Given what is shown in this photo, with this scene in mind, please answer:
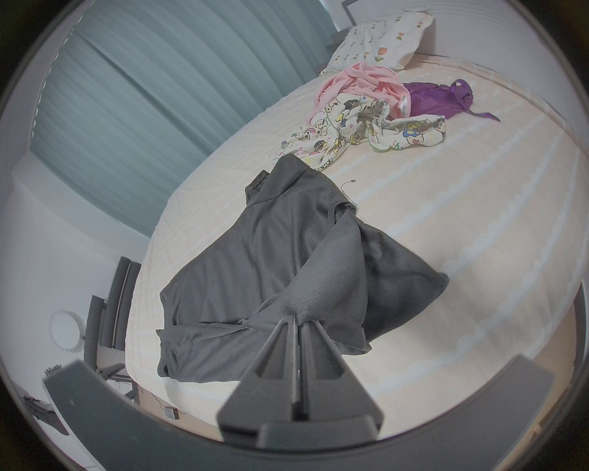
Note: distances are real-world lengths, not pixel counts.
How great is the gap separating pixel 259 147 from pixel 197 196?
0.383 m

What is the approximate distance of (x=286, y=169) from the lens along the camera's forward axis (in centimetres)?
29.8

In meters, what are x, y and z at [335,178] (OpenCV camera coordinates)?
(0.075, -0.106, 0.277)

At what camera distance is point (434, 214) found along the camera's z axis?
16.2 centimetres

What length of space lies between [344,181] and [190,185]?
103.2 centimetres

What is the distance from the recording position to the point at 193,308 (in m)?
0.307

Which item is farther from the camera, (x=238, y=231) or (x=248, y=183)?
(x=248, y=183)

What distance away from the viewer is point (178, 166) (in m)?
1.334

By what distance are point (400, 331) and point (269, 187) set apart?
313 mm

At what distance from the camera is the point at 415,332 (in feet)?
0.398

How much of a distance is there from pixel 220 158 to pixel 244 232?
0.734 metres

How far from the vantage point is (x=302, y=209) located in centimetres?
26.4

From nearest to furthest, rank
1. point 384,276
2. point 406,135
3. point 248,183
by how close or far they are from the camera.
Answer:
point 384,276 < point 406,135 < point 248,183

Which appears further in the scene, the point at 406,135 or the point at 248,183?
the point at 248,183

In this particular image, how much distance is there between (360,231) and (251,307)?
0.630ft

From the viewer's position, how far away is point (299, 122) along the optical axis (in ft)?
1.583

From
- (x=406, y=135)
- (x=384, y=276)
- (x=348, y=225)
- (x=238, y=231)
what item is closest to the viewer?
(x=384, y=276)

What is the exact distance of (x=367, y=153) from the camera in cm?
26.6

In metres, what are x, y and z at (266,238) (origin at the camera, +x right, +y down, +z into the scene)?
(-0.050, 0.004, 0.280)

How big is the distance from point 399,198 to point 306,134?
241 mm

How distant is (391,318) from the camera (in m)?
0.135

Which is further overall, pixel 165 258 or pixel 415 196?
pixel 165 258

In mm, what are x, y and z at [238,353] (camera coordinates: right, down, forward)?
(-85, 178, 200)
